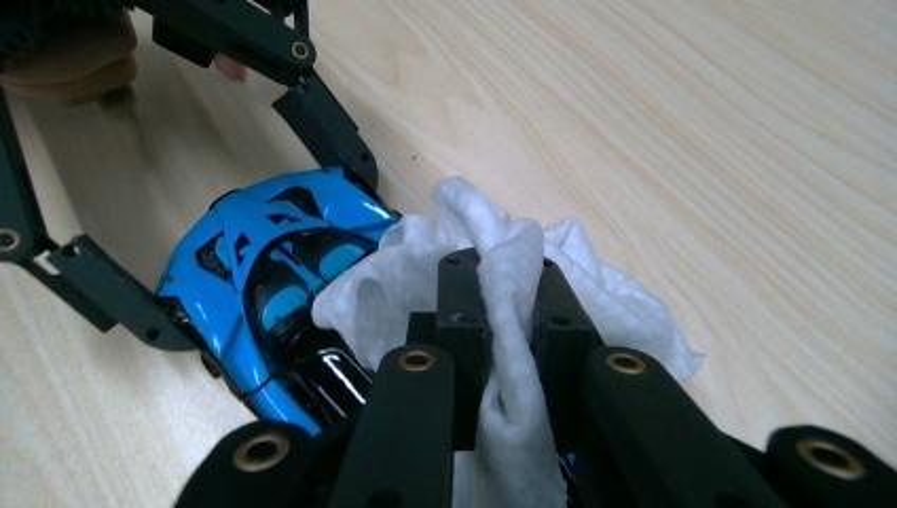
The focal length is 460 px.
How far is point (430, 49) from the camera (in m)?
0.210
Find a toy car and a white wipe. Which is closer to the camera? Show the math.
Toy car: at (284, 231), depth ~ 13.2 cm
White wipe: at (506, 473), depth ~ 7.1 cm
Depths: 7.1 < 13.2
Answer: white wipe
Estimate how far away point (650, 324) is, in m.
0.100
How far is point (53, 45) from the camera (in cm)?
13.2
